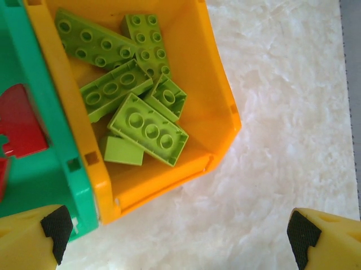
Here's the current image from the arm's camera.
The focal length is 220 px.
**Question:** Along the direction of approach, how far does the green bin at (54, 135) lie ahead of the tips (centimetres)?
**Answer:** 3.6 centimetres

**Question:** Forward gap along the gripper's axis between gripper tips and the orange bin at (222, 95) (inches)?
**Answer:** 4.1 inches

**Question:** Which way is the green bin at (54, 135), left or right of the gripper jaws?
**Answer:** Left

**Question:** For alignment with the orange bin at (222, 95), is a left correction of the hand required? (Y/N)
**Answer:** N

